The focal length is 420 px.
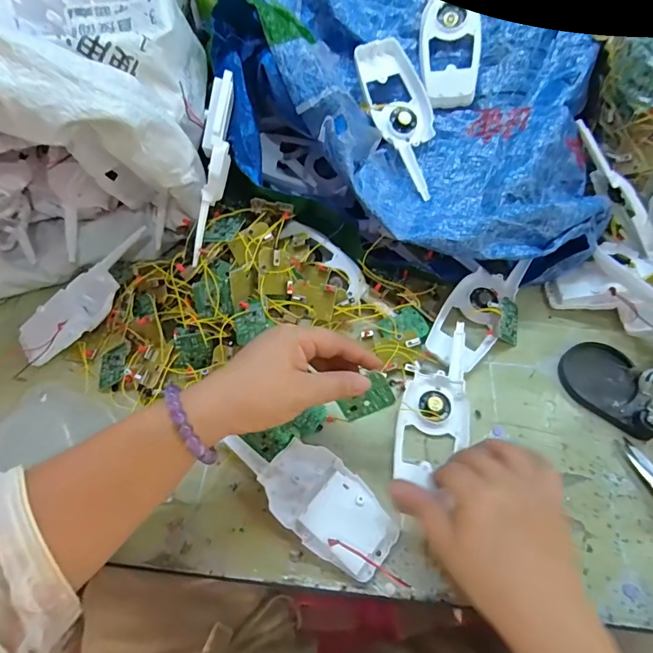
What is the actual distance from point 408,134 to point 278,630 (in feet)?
1.745

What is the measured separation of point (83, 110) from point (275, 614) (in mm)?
495

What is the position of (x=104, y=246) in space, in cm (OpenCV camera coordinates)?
(-24.3, -8.8, 46.4)

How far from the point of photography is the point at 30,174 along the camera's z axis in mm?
462

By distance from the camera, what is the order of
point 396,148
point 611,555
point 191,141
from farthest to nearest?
point 396,148
point 191,141
point 611,555

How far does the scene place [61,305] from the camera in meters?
0.429

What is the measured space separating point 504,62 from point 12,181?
511 mm

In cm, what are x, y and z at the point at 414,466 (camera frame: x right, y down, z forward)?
(7.3, 11.7, 35.4)

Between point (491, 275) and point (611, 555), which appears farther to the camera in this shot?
point (491, 275)

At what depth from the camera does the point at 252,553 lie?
1.076 ft

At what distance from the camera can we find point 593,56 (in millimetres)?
413

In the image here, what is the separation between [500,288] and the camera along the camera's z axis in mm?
429

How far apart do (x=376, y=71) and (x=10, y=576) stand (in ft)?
1.646

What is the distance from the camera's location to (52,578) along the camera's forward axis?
24.9 centimetres

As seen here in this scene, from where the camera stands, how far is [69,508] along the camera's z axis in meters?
0.259

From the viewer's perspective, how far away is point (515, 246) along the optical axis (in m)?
0.383

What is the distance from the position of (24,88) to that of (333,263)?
0.885 feet

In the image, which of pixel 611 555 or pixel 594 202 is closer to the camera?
pixel 611 555

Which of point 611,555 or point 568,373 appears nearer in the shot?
point 611,555

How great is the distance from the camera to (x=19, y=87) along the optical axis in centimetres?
26.4

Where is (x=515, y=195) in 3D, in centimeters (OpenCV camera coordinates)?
(17.3, -12.0, 38.8)

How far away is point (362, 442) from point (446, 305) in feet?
0.520

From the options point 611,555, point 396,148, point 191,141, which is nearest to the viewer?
point 611,555
